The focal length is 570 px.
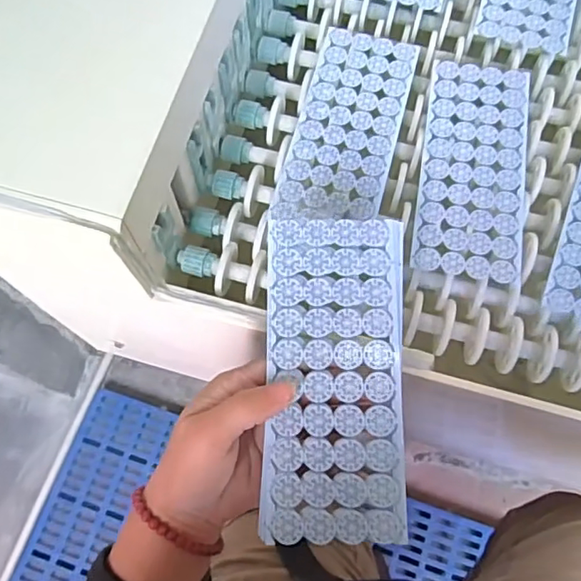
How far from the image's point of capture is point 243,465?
34.4 centimetres

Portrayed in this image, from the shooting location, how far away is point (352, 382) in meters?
0.336

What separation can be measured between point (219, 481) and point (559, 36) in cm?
45.9

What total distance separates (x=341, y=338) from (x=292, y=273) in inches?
1.98

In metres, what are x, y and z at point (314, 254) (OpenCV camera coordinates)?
(0.015, -0.023, 0.355)

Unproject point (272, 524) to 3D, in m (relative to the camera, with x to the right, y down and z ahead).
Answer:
(-0.010, 0.130, 0.316)

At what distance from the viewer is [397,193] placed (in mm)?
445

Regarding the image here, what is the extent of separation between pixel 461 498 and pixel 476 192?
1.020m

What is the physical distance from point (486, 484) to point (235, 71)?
110.3 centimetres

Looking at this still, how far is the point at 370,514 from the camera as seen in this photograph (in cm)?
31.8

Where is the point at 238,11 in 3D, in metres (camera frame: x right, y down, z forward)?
(-0.040, -0.213, 0.432)

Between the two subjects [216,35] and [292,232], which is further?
[216,35]

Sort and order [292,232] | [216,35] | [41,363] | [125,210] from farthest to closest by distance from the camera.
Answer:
[41,363] → [216,35] → [292,232] → [125,210]

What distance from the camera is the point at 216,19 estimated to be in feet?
1.294

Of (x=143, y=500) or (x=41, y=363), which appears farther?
(x=41, y=363)

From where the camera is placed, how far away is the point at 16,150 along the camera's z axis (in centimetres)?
33.4

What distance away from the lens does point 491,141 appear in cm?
45.0

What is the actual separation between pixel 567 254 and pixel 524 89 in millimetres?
149

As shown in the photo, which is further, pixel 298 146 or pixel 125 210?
pixel 298 146

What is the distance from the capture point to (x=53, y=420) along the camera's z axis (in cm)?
129.0

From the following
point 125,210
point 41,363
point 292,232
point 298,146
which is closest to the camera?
point 125,210

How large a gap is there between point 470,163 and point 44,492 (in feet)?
3.907

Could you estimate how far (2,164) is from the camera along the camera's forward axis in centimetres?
33.0
